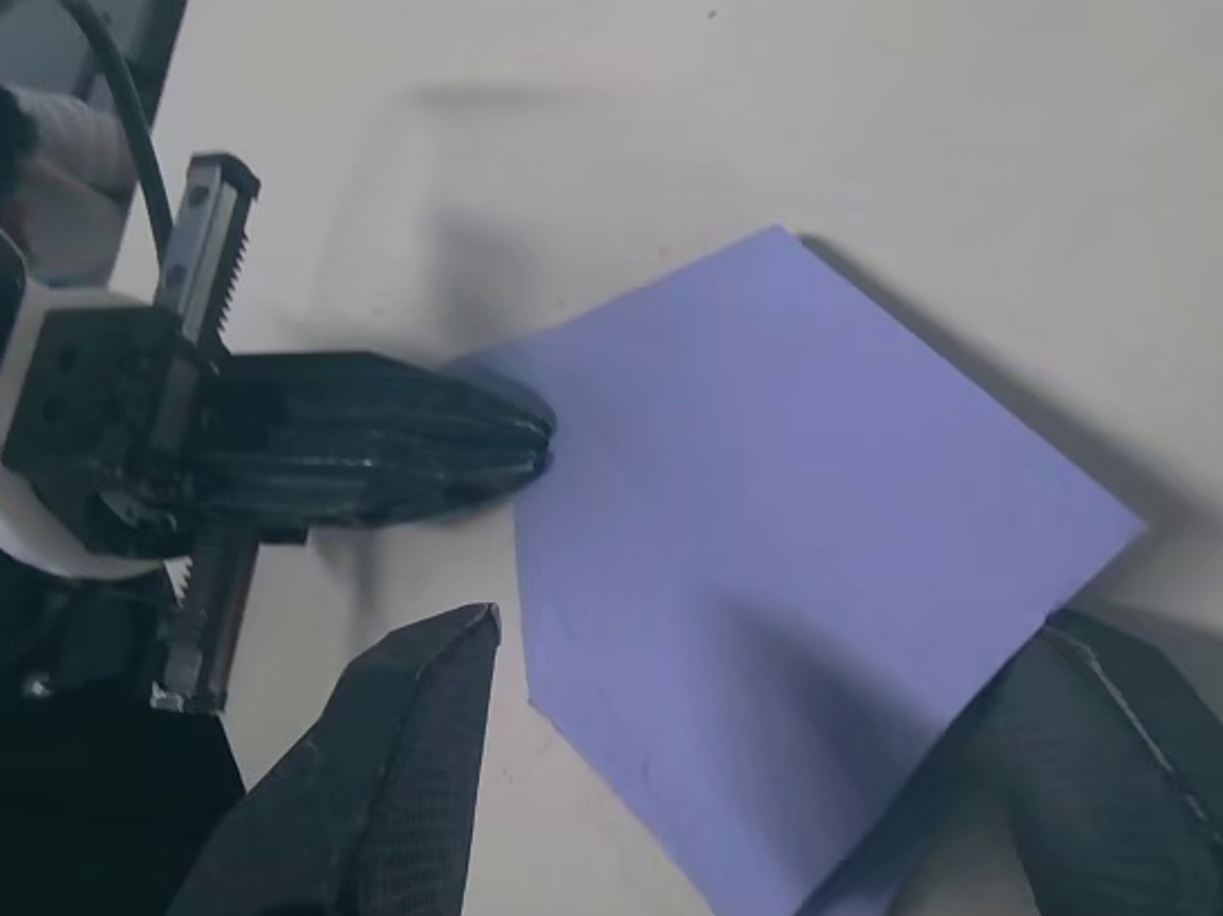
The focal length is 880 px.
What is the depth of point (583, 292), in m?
0.19
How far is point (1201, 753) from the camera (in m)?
0.07
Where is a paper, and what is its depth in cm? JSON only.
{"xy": [796, 538], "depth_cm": 12.1}
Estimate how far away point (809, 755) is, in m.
0.11
